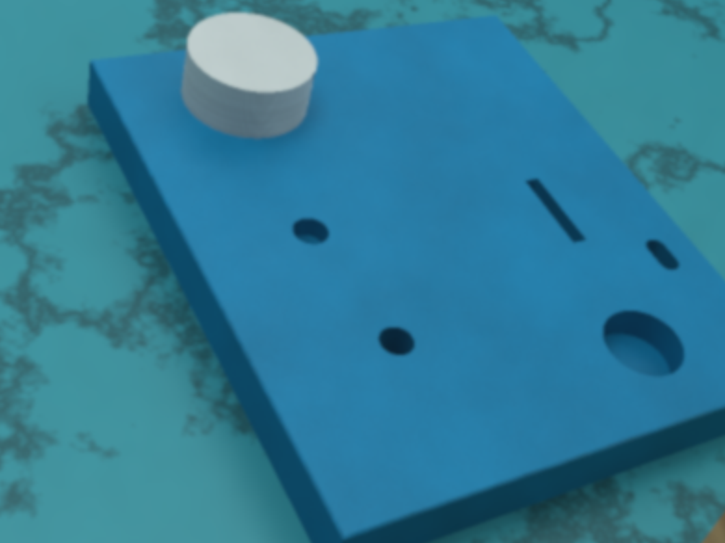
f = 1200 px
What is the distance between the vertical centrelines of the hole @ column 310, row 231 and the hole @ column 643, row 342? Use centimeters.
9
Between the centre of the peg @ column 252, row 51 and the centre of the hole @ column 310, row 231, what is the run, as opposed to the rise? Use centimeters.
5
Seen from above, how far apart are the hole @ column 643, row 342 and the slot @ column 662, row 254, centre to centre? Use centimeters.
4
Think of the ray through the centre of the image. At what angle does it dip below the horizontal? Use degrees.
44
